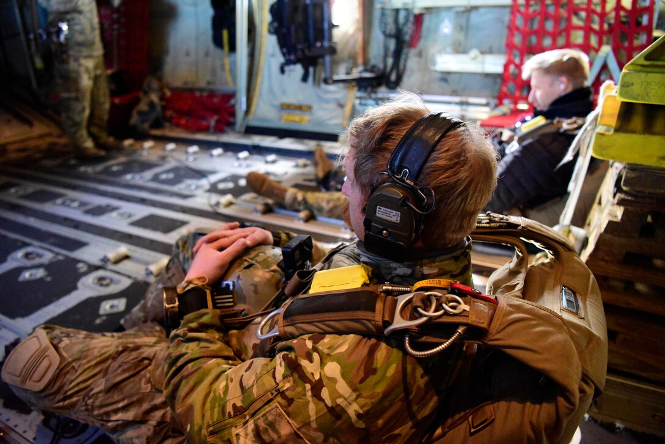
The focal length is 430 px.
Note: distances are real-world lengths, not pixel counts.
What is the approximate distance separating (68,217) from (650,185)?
4.55 meters

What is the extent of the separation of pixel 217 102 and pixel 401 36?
10.5ft

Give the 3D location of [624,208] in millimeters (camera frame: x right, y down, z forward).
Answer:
(1278, -60, 1873)

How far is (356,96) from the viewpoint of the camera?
6711 mm

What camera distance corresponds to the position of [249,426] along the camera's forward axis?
1115 millimetres

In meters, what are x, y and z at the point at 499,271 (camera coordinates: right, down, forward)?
(0.66, 0.19, 1.69)

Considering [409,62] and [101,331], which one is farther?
[409,62]

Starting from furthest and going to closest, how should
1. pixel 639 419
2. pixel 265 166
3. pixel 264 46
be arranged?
pixel 264 46, pixel 265 166, pixel 639 419

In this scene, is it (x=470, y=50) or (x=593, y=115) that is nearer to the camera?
(x=593, y=115)

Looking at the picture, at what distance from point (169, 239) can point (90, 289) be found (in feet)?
2.68

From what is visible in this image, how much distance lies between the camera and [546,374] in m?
0.92

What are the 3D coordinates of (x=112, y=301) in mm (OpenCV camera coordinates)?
(-1505, 541, 2922)

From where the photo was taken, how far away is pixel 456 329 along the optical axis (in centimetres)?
97

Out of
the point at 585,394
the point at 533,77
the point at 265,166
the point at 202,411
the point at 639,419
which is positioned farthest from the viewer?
the point at 265,166

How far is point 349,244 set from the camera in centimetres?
149

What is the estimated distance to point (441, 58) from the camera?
5.99 metres

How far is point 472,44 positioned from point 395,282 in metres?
5.71

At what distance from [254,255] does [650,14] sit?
17.8 feet

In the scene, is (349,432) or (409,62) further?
(409,62)

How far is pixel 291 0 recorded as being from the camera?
19.4ft

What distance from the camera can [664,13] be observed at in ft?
15.4

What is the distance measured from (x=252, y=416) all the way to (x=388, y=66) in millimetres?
6294

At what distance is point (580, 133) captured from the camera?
8.38 ft
